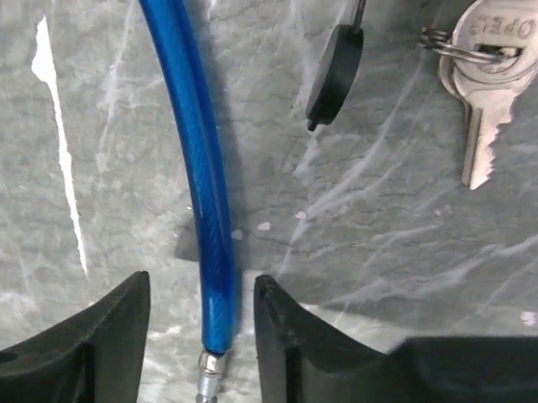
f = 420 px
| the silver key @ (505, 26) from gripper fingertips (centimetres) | 10.9 |
